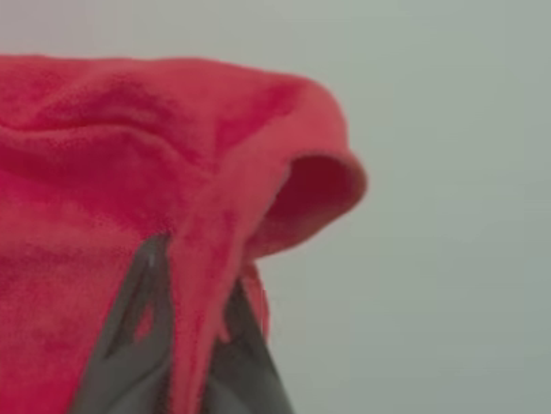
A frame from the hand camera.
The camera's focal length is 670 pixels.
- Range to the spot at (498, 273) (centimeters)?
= 18.6
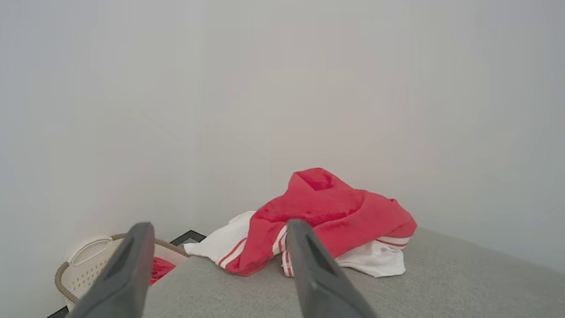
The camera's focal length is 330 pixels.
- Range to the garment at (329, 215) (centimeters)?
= 39.6
